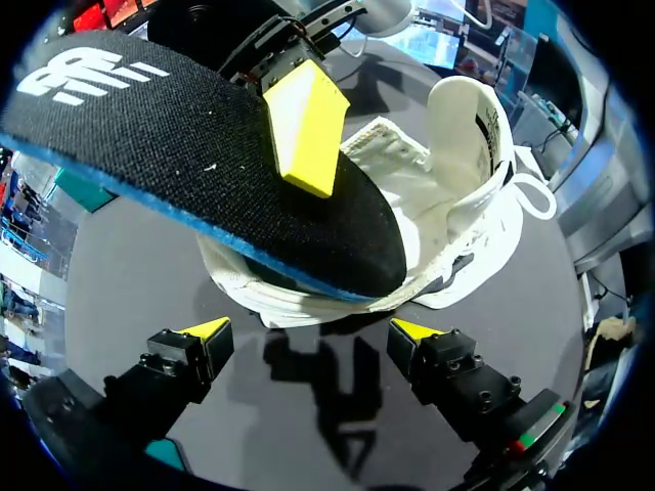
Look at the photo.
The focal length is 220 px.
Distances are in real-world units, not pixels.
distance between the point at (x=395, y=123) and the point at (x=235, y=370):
38.0 cm
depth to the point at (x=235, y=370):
16.4 cm
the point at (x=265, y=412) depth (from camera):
14.7 cm
